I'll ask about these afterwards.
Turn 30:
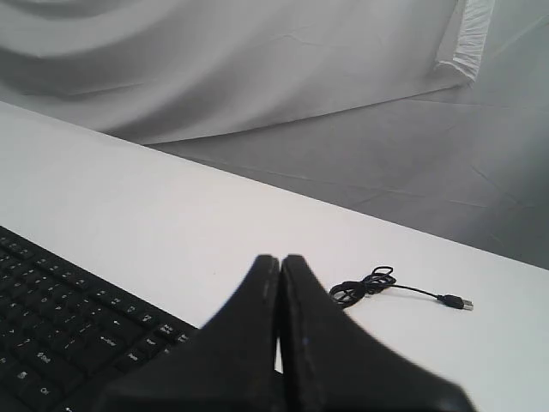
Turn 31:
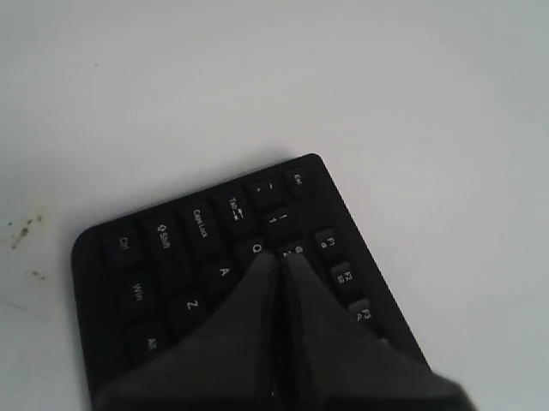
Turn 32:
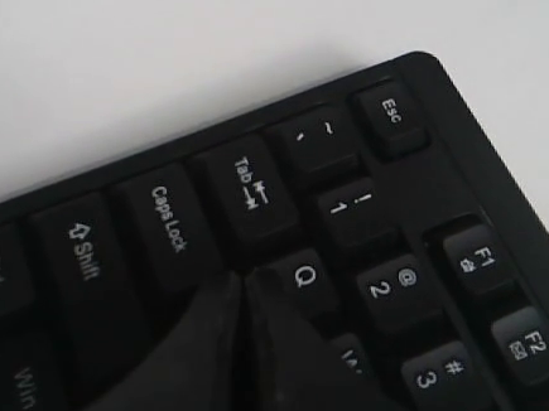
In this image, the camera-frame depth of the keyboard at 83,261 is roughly 13 centimetres.
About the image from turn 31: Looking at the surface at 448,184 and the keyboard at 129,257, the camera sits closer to the keyboard at 129,257.
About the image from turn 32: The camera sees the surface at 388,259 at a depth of 14 centimetres.
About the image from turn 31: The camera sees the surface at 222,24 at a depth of 30 centimetres.
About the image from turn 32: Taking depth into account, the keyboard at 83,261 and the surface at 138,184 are 2 centimetres apart.
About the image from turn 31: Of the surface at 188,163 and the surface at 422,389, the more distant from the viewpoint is the surface at 188,163.
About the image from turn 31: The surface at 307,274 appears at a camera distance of 10 centimetres.
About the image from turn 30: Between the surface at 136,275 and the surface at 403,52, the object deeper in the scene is the surface at 403,52.
